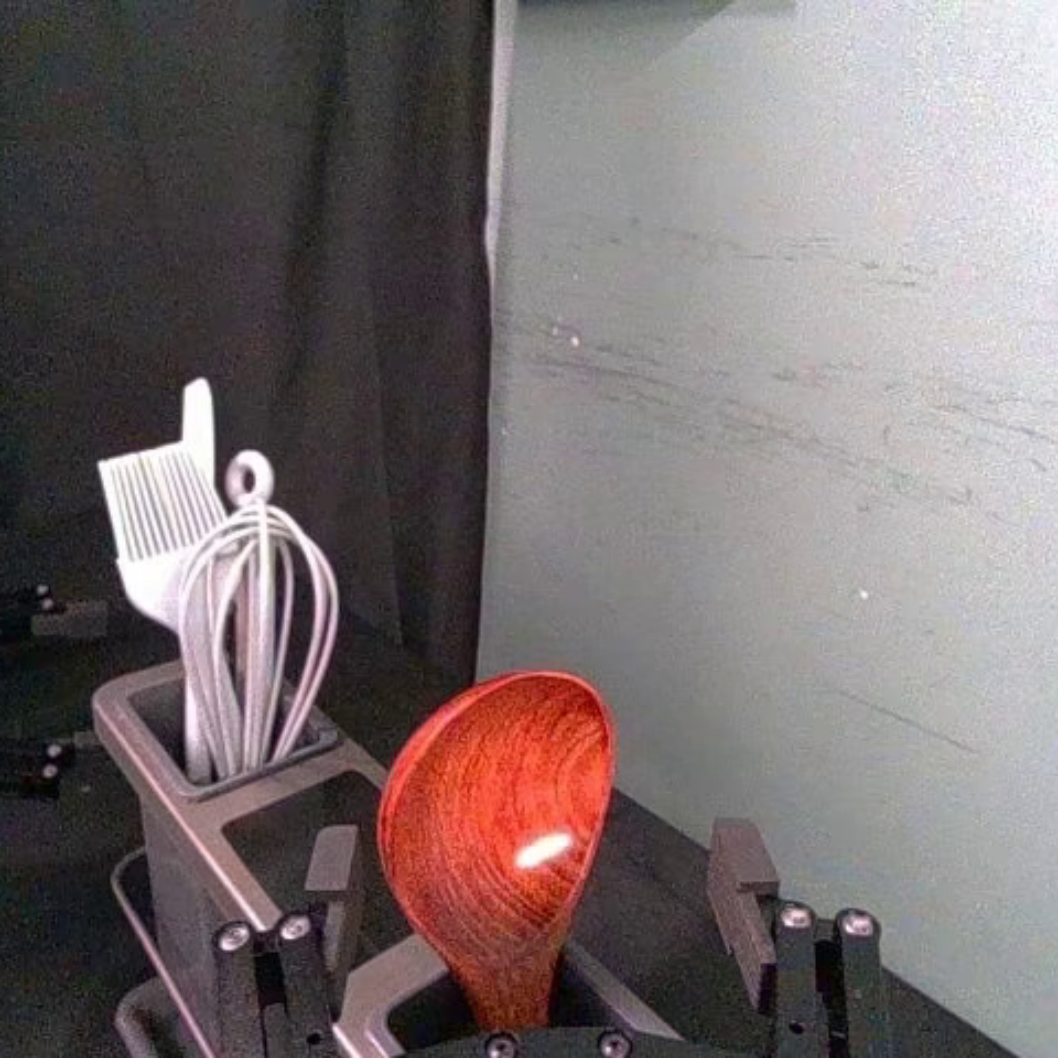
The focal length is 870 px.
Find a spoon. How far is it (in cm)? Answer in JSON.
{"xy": [494, 799], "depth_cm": 19.7}
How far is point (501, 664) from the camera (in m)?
1.04
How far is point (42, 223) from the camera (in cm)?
70.5
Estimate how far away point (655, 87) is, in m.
0.71
